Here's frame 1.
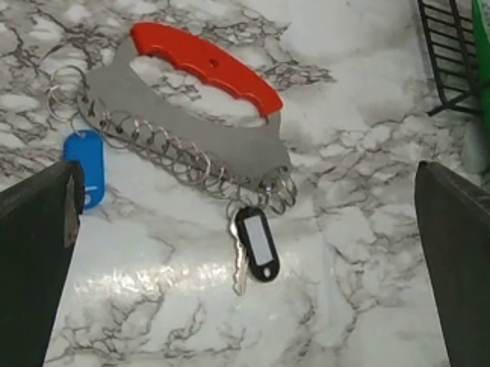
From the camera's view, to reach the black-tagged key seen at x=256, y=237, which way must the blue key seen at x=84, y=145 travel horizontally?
right

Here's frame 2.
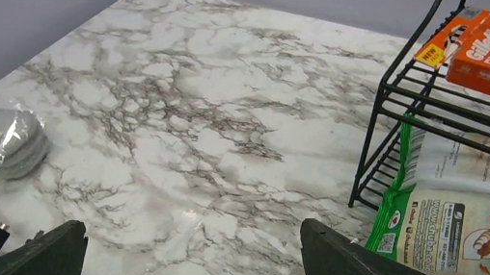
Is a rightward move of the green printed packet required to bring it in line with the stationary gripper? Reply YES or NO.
NO

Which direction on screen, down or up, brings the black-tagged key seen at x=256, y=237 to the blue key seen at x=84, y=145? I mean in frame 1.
up

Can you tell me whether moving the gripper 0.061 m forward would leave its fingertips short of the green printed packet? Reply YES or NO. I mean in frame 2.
YES

